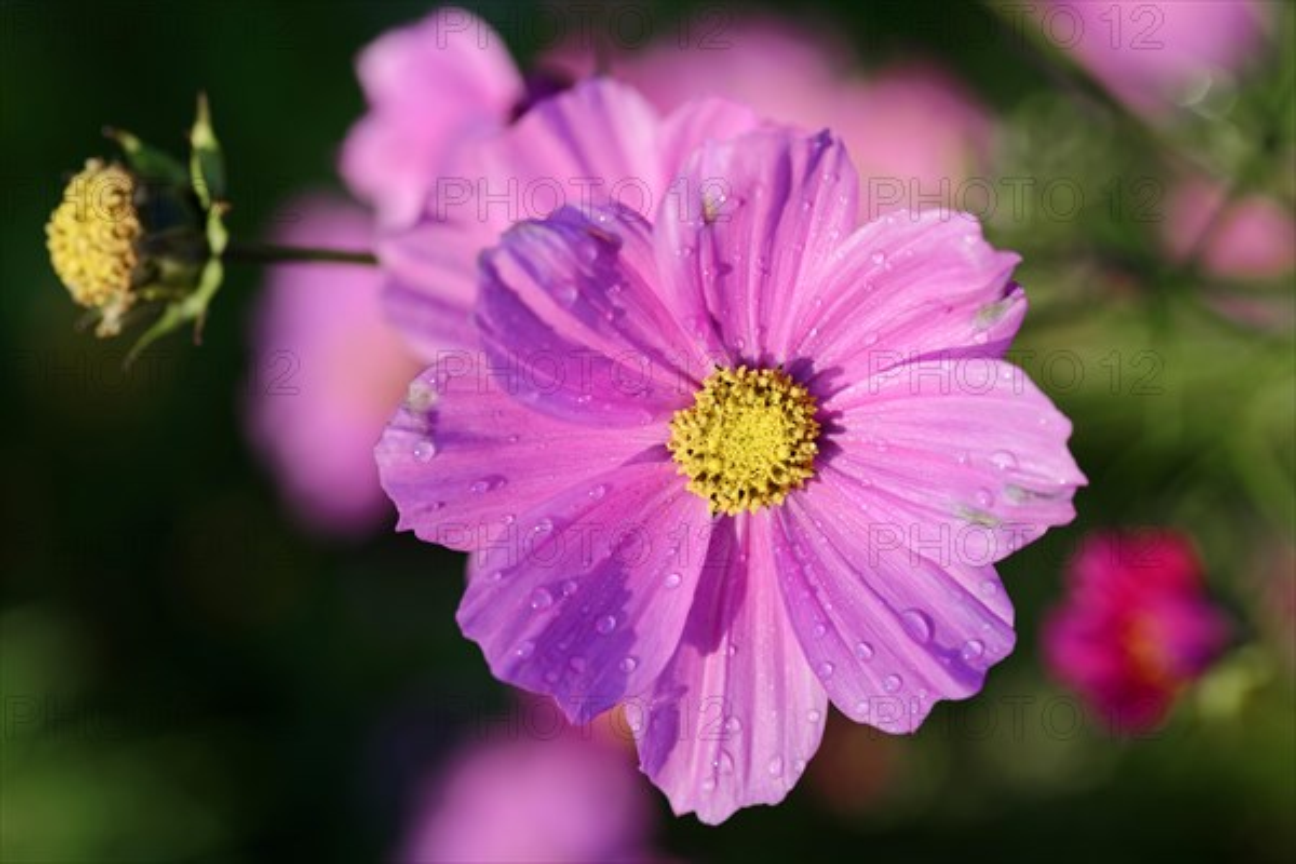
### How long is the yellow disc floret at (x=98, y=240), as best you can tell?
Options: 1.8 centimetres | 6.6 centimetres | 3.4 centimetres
1.8 centimetres

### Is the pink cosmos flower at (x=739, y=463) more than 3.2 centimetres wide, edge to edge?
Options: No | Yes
Yes

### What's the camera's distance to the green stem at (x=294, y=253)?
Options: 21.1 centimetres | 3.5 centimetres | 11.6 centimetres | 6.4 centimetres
21.1 centimetres

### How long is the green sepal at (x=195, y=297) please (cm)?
1.9 centimetres.

